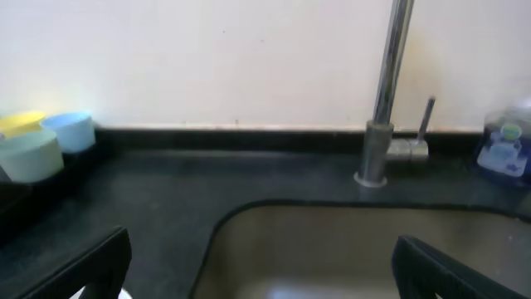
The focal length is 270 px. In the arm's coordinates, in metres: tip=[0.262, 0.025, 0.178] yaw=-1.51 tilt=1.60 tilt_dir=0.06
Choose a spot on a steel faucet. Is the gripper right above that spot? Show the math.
Steel faucet: at (386, 91)
Spot straight below the gripper: below the image
Gap right in the image ≈ 0.154 m
Gap up in the image ≈ 0.280 m
Image right, in the arm's axes = (cos(yaw), sin(yaw)) = (cos(-1.51), sin(-1.51)) = (0.061, -0.998)
Image up, in the arm's axes = (-sin(yaw), cos(yaw)) = (0.998, 0.061)
Move = gap right × image right + gap up × image up = 0.154 × (0.061, -0.998) + 0.280 × (0.998, 0.061) = (0.289, -0.137) m
Goal = tip + move = (0.262, 0.025) + (0.289, -0.137) = (0.551, -0.112) m
Distance to move = √(0.289² + (-0.137)²) = 0.320 m
Lined up (within 0.02 m)? 0.320 ≥ 0.02, so no
